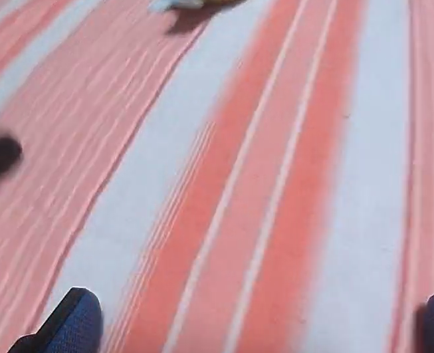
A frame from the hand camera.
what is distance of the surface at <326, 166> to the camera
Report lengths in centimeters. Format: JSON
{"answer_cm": 14.0}

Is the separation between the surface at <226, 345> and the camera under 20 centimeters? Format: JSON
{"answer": true}

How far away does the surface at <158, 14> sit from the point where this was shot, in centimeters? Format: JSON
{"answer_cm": 22.3}

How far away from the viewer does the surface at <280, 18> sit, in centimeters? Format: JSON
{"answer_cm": 20.4}

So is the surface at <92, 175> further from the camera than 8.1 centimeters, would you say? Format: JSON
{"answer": true}

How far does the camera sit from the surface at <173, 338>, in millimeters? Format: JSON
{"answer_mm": 111}

